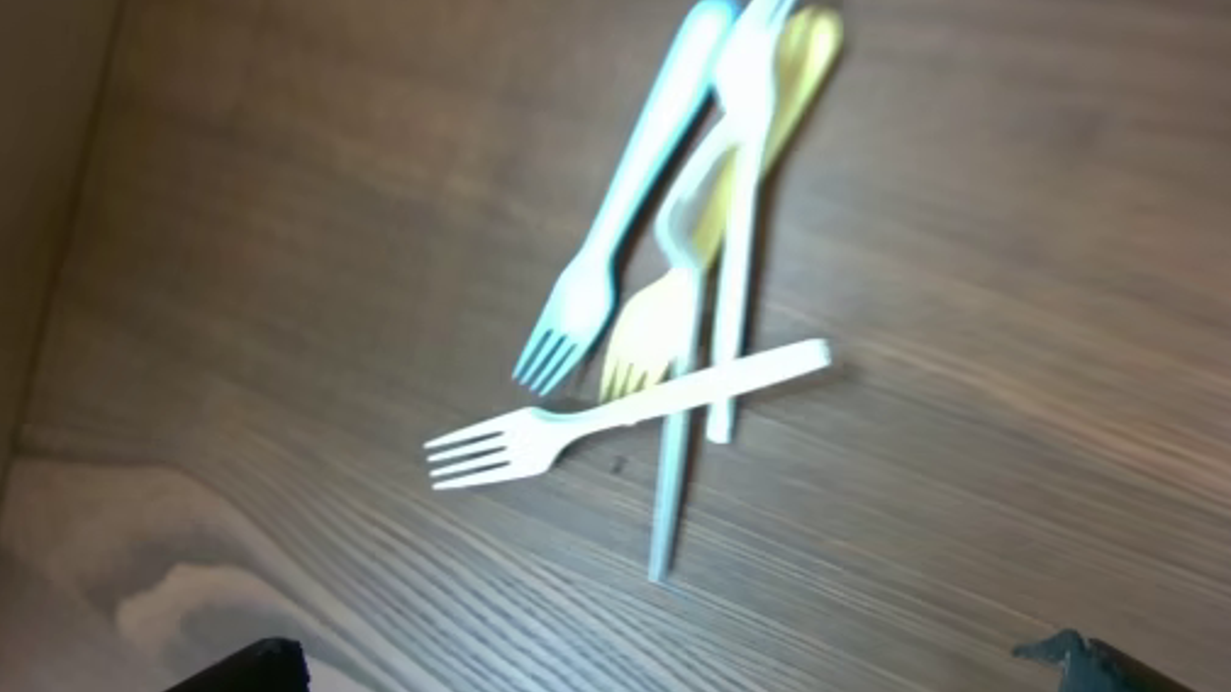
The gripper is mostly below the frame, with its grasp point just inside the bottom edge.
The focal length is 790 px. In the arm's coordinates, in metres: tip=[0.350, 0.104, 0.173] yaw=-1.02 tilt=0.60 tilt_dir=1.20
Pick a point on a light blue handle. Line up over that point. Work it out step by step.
Light blue handle: pixel (678, 91)
Going straight down, the gripper lands at: (894, 504)
Offset right in the picture ≈ -0.077 m
Offset up in the picture ≈ 0.146 m
Picture right, in the arm's axes = (cos(yaw), sin(yaw)) = (cos(-1.02), sin(-1.02)) = (0.523, -0.852)
Picture up, in the arm's axes = (-sin(yaw), cos(yaw)) = (0.852, 0.523)
Move = offset right × picture right + offset up × picture up = -0.077 × (0.523, -0.852) + 0.146 × (0.852, 0.523) = (0.084, 0.142) m
Goal = tip + move = (0.350, 0.104) + (0.084, 0.142) = (0.434, 0.246) m
Distance to move = √(0.084² + 0.142²) = 0.165 m
Lined up already (within 0.02 m)? 0.165 ≥ 0.02, so no
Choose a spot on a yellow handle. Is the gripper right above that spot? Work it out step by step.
Yellow handle: pixel (815, 30)
Going straight down, the gripper lands at: (894, 504)
Offset right in the picture ≈ -0.027 m
Offset up in the picture ≈ 0.161 m
Picture right, in the arm's axes = (cos(yaw), sin(yaw)) = (cos(-1.02), sin(-1.02)) = (0.523, -0.852)
Picture up, in the arm's axes = (-sin(yaw), cos(yaw)) = (0.852, 0.523)
Move = offset right × picture right + offset up × picture up = -0.027 × (0.523, -0.852) + 0.161 × (0.852, 0.523) = (0.123, 0.107) m
Goal = tip + move = (0.350, 0.104) + (0.123, 0.107) = (0.473, 0.211) m
Distance to move = √(0.123² + 0.107²) = 0.163 m
Lined up (within 0.02 m)? 0.163 ≥ 0.02, so no
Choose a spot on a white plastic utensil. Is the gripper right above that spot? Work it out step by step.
White plastic utensil: pixel (500, 451)
Going straight down, the gripper lands at: (894, 504)
Offset right in the picture ≈ -0.157 m
Offset up in the picture ≈ 0.012 m
Picture right, in the arm's axes = (cos(yaw), sin(yaw)) = (cos(-1.02), sin(-1.02)) = (0.523, -0.852)
Picture up, in the arm's axes = (-sin(yaw), cos(yaw)) = (0.852, 0.523)
Move = offset right × picture right + offset up × picture up = -0.157 × (0.523, -0.852) + 0.012 × (0.852, 0.523) = (-0.072, 0.140) m
Goal = tip + move = (0.350, 0.104) + (-0.072, 0.140) = (0.278, 0.244) m
Distance to move = √((-0.072)² + 0.140²) = 0.157 m
Lined up (within 0.02 m)? 0.157 ≥ 0.02, so no
